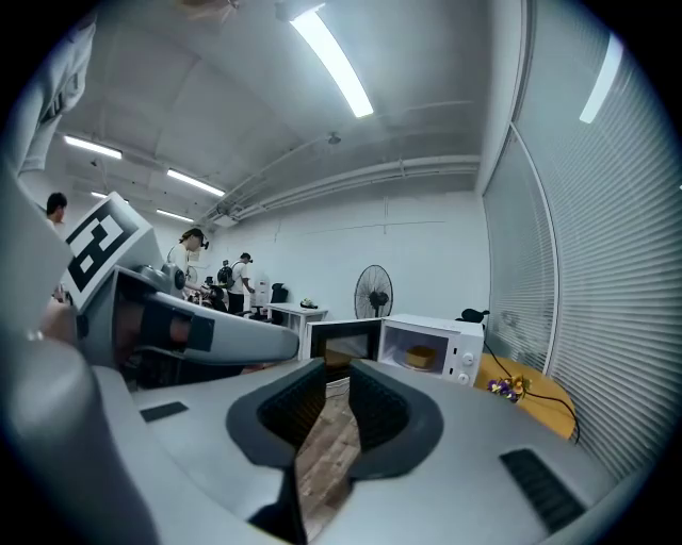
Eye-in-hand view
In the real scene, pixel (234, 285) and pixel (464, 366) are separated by 3.35 m, point to point.
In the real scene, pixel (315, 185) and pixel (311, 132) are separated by 0.86 m, point to point.
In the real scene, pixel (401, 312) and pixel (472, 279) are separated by 0.99 m, point to point.
